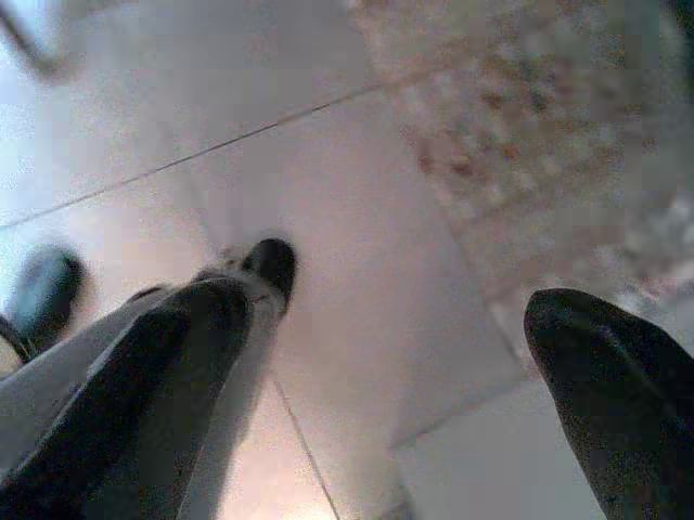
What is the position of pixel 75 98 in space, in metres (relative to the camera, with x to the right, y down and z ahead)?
(-0.364, -0.214, 0.580)

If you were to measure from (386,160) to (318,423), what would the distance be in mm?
395

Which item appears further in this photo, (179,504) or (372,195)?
(372,195)

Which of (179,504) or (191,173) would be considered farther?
(191,173)

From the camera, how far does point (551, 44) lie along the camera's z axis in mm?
657

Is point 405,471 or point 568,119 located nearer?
point 405,471

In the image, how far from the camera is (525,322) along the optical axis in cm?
10.3

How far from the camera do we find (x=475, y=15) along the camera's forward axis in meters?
0.639

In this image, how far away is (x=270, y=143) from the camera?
2.002 ft

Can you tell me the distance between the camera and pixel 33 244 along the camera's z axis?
1.914ft

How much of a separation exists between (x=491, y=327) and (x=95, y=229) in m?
0.585

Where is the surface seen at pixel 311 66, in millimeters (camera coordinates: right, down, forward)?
(-49, -270, 614)

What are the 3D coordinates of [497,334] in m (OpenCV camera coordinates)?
(0.230, 0.118, 0.660)

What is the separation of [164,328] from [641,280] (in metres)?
0.789

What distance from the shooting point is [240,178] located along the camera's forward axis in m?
0.608

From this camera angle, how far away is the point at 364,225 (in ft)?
2.067

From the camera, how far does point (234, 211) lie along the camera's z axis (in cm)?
60.8

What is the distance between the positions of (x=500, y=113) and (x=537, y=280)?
0.259 m

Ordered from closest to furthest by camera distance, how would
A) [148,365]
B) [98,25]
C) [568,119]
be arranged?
[148,365]
[98,25]
[568,119]

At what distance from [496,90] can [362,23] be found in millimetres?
220

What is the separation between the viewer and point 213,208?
60.5 cm

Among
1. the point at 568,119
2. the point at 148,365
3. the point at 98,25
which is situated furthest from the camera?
the point at 568,119
